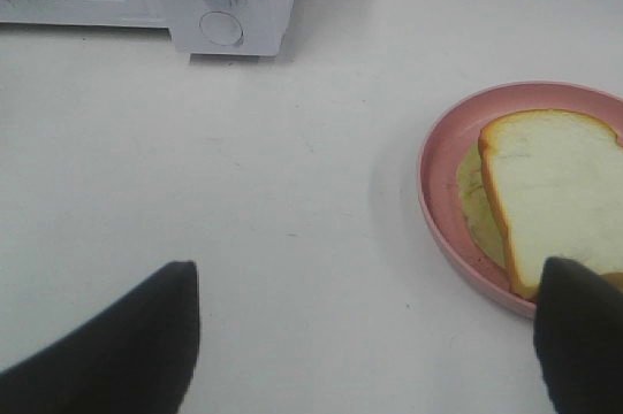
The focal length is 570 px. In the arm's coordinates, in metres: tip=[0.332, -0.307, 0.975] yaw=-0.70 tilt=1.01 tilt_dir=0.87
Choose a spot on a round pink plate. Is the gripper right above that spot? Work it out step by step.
Round pink plate: at (438, 191)
Spot straight below the gripper: below the picture
Error right in the picture ≈ 0.059 m
Error up in the picture ≈ 0.184 m
Picture right, in the arm's axes = (cos(yaw), sin(yaw)) = (cos(-0.70), sin(-0.70)) = (0.765, -0.644)
Picture up, in the arm's axes = (-sin(yaw), cos(yaw)) = (0.644, 0.765)
Move = error right × picture right + error up × picture up = 0.059 × (0.765, -0.644) + 0.184 × (0.644, 0.765) = (0.164, 0.103) m
New position = tip + move = (0.332, -0.307) + (0.164, 0.103) = (0.496, -0.204) m
Length of the move = √(0.164² + 0.103²) = 0.194 m
Lined up (within 0.02 m)? 0.194 ≥ 0.02, so no
